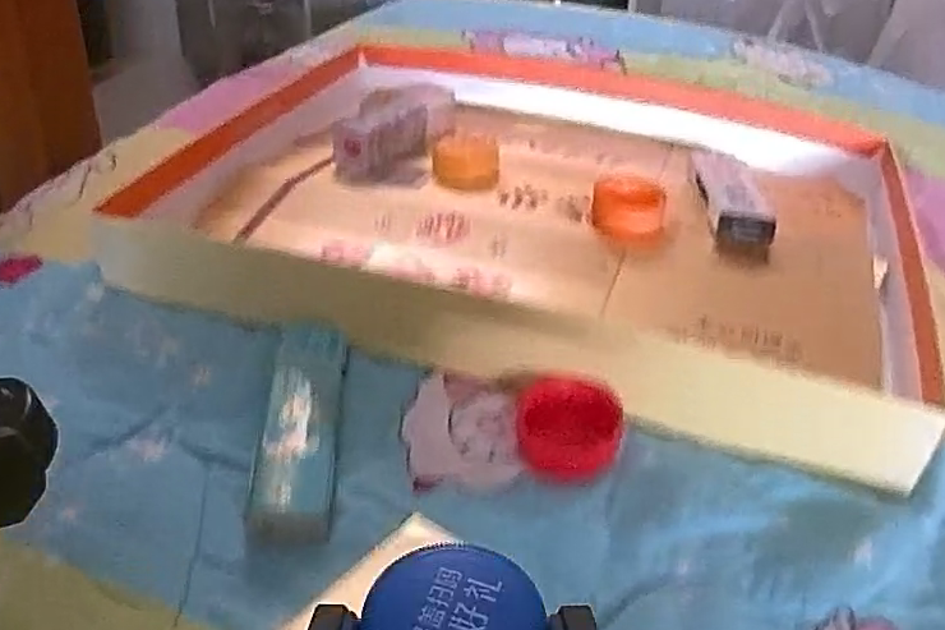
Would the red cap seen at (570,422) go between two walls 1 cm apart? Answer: No
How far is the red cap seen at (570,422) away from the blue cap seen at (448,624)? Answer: Roughly 11.4 cm
